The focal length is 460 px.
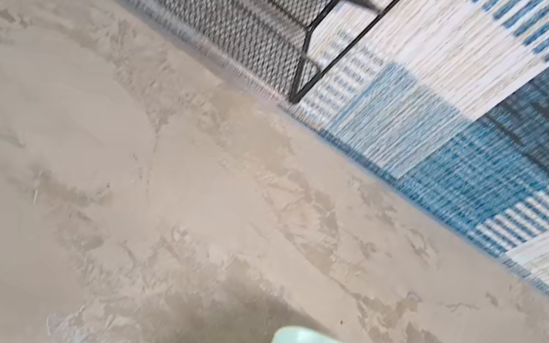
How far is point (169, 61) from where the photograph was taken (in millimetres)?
513

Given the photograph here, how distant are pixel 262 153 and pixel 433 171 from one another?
272 millimetres

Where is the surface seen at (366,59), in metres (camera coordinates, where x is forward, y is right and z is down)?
(0.594, 0.097, -0.118)

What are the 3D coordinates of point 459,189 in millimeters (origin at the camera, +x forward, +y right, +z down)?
(701, 239, 29)

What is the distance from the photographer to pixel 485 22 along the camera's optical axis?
565 millimetres

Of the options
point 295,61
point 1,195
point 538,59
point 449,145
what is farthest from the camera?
point 449,145

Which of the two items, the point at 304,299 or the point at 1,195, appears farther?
the point at 304,299

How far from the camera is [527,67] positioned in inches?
23.30

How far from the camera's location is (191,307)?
356mm

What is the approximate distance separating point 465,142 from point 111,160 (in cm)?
45.8

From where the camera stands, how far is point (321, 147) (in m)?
0.607

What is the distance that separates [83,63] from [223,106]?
0.161 m

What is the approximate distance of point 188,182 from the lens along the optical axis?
0.432 metres

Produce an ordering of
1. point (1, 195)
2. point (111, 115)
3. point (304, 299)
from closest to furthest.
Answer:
point (1, 195) < point (111, 115) < point (304, 299)

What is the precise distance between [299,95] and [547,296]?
59.8 cm

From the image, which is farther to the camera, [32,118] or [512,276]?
[512,276]

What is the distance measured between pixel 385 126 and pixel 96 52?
0.374 metres

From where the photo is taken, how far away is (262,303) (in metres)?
0.409

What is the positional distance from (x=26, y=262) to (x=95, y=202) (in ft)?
0.256

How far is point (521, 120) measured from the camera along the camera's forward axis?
2.077 feet

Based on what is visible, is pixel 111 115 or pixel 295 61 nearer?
pixel 111 115

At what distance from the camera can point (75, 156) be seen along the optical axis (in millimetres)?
365

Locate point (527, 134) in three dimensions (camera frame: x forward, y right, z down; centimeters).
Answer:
(64.5, 29.0, -3.5)
